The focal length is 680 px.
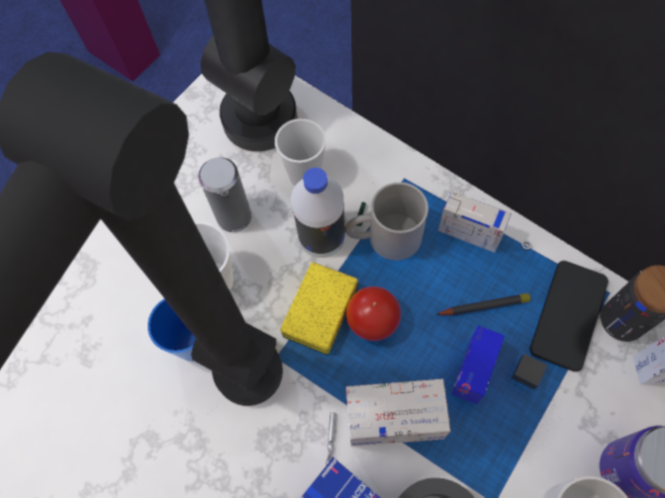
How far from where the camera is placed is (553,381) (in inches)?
35.55

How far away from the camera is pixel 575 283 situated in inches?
37.30

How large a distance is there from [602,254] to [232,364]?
3.597 feet

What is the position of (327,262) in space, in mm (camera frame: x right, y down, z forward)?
(-8, 19, 981)

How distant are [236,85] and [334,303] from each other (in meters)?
0.326

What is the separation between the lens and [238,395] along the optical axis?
875mm

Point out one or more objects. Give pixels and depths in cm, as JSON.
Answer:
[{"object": "box", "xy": [473, 221], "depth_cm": 92.4}, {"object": "marker", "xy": [486, 304], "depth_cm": 93.5}]

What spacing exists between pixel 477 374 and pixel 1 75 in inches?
72.85

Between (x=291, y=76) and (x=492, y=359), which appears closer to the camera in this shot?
(x=492, y=359)

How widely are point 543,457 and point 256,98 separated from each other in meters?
0.603

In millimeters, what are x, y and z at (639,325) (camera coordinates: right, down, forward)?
(384, 96, 851)

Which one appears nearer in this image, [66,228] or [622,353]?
[66,228]

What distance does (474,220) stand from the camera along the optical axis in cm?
92.1

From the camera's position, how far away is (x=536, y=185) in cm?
152.4

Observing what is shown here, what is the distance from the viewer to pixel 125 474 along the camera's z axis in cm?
87.5

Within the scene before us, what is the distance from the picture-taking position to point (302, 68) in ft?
6.753

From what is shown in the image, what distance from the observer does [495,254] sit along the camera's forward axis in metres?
0.977
